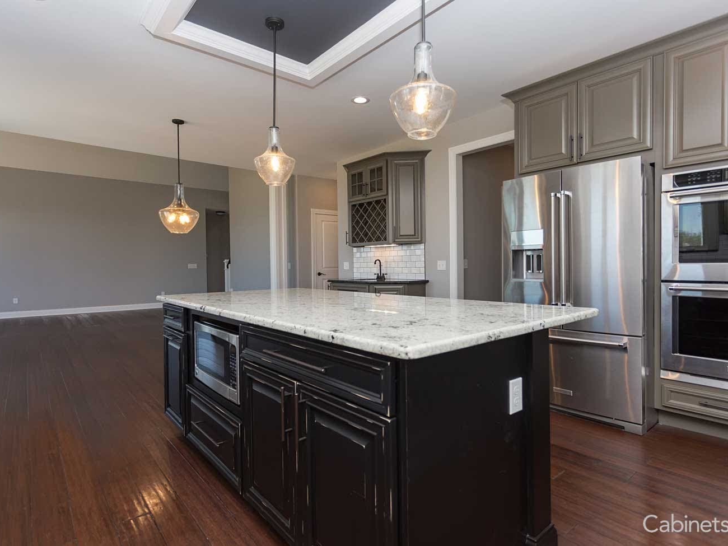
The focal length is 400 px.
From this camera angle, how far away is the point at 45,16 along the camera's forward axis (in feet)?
7.79

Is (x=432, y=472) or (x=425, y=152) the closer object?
(x=432, y=472)

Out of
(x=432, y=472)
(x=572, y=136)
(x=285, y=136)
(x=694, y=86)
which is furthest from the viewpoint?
(x=285, y=136)

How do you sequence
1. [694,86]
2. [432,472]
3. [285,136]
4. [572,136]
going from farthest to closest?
1. [285,136]
2. [572,136]
3. [694,86]
4. [432,472]

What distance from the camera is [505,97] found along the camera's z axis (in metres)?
3.40

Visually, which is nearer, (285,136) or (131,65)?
(131,65)

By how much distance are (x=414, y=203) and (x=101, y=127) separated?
356cm

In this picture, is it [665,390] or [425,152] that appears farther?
[425,152]

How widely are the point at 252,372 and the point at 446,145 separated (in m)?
3.58

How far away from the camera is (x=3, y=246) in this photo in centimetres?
789

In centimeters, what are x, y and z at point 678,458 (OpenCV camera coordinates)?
(171, 101, 221)

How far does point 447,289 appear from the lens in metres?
4.53

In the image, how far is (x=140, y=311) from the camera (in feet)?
30.1

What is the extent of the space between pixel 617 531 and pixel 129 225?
1033 cm

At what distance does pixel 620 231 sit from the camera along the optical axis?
2.57 m

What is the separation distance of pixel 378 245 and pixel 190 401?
3.28 m

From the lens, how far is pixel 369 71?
122 inches

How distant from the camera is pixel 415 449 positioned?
1108 millimetres

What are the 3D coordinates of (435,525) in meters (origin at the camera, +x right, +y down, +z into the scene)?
(0.21, 0.73, 1.16)

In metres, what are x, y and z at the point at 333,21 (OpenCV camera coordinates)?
(-0.20, -1.63, 2.59)

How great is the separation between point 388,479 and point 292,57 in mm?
2971

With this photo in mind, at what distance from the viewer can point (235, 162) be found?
591 centimetres

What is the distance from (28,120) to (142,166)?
13.7 feet
